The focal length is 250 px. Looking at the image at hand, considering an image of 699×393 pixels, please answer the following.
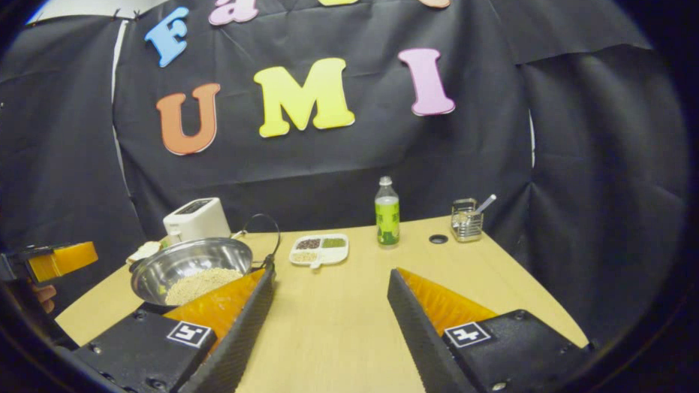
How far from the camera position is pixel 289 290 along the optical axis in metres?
0.504

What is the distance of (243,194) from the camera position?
34.38 inches

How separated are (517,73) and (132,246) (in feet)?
6.227

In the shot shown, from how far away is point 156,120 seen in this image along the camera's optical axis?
69.9cm

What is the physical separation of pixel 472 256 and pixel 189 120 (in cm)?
108.6

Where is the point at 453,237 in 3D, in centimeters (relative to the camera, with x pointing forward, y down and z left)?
(65.0, 13.9, -30.3)

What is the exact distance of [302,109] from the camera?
82.6 centimetres

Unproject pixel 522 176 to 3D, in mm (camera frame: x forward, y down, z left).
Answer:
(829, -81, -737)

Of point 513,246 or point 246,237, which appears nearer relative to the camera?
point 246,237

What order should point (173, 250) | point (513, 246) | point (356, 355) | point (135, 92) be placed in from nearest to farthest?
point (356, 355) < point (173, 250) < point (135, 92) < point (513, 246)

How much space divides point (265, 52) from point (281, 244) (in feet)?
2.680

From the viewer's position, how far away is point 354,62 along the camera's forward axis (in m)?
0.771

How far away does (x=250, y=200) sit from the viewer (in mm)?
882

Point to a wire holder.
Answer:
(466, 222)

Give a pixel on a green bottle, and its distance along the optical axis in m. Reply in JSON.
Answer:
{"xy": [386, 212], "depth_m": 0.613}

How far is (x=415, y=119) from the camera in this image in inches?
32.18

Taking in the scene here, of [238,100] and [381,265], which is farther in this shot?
[238,100]

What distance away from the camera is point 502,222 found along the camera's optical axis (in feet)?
2.953

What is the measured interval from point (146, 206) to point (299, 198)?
708 millimetres

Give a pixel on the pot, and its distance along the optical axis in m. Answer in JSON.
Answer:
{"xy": [190, 264], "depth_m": 0.492}
